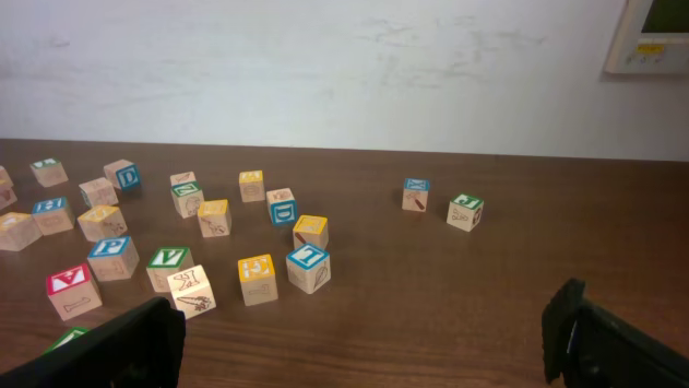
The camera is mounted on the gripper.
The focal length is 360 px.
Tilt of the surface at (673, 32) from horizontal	87 degrees
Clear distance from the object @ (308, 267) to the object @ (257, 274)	0.5 inches
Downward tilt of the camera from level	30 degrees
